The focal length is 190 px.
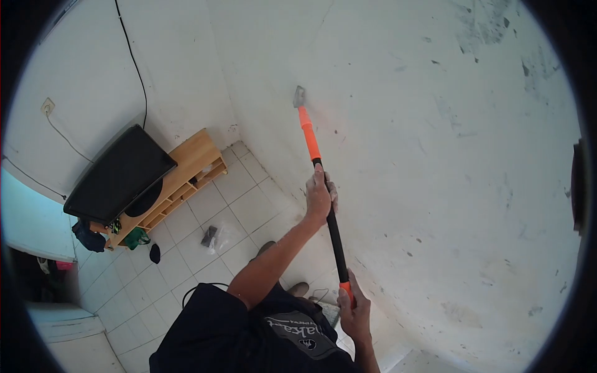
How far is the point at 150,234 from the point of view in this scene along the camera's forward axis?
4.456 ft

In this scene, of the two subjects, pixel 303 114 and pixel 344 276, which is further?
pixel 303 114

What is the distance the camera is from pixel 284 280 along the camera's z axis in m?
1.377

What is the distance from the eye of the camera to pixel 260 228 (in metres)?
1.461

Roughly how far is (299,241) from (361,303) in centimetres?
19.3

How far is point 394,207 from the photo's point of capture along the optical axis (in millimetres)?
481

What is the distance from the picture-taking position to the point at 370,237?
2.416 ft

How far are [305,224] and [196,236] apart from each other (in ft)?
4.307

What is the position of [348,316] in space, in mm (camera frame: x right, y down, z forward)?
(112, 268, 320)

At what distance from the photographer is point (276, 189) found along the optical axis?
5.146 feet

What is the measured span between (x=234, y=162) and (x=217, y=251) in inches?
30.17

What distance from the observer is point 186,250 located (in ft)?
4.419

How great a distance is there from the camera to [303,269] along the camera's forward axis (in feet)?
4.575

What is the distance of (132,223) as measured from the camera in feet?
3.460

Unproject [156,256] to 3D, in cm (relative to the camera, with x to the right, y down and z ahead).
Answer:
(-121.7, 60.8, 128.7)

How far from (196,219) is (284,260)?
4.351 feet

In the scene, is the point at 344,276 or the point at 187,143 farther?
the point at 187,143

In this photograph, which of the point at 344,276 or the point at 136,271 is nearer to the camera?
the point at 344,276

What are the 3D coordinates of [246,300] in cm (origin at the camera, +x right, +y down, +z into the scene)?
(-10.3, 24.1, 34.9)

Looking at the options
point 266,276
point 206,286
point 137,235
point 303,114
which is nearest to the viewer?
point 206,286

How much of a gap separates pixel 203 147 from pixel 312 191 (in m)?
1.051

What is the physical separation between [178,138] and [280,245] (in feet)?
3.992

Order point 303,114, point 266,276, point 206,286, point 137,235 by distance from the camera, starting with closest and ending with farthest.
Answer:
1. point 206,286
2. point 266,276
3. point 303,114
4. point 137,235
